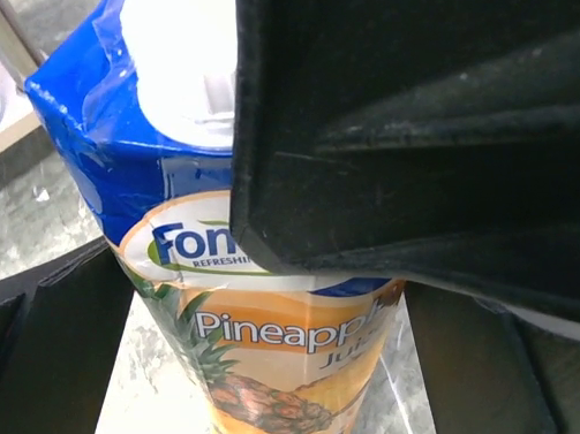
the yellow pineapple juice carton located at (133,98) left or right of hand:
left
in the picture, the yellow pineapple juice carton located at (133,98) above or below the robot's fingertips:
above
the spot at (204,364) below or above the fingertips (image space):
below
